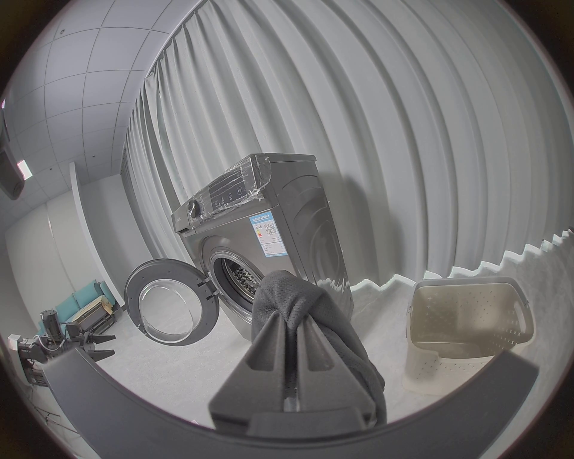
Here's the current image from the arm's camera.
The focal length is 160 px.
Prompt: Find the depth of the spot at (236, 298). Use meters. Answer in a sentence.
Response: The estimated depth of the spot at (236, 298) from the camera is 0.680 m.

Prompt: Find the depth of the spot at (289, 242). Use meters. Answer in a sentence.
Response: The estimated depth of the spot at (289, 242) from the camera is 0.369 m.

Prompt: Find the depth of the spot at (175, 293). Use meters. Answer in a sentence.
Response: The estimated depth of the spot at (175, 293) from the camera is 0.577 m.

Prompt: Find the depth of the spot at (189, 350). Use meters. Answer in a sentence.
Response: The estimated depth of the spot at (189, 350) from the camera is 0.822 m.

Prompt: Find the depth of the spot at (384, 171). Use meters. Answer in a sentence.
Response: The estimated depth of the spot at (384, 171) from the camera is 0.711 m.

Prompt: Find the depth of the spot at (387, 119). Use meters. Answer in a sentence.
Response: The estimated depth of the spot at (387, 119) from the camera is 0.557 m.

